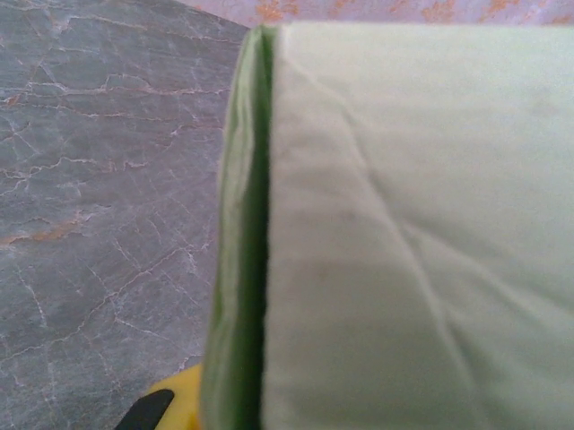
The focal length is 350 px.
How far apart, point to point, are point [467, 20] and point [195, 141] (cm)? about 42.5 cm
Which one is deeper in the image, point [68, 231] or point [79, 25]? point [79, 25]
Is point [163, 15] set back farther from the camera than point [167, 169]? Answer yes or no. yes
